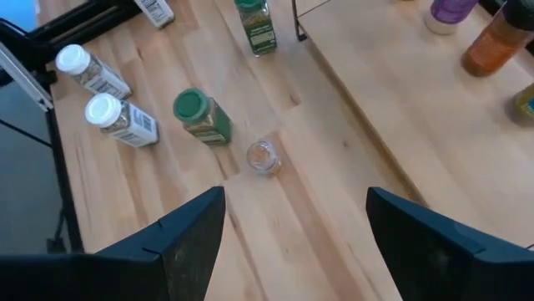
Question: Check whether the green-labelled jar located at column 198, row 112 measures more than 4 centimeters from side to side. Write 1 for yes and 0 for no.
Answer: 1

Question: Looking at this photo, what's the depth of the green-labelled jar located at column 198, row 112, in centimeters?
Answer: The camera is 32.6 centimeters from the green-labelled jar located at column 198, row 112.

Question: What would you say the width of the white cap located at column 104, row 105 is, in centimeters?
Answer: That'd be about 4.4 centimeters.

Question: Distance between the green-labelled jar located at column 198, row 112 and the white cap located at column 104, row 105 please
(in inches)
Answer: 5.4 inches

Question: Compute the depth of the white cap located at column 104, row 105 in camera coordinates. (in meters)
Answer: Approximately 0.356 meters.

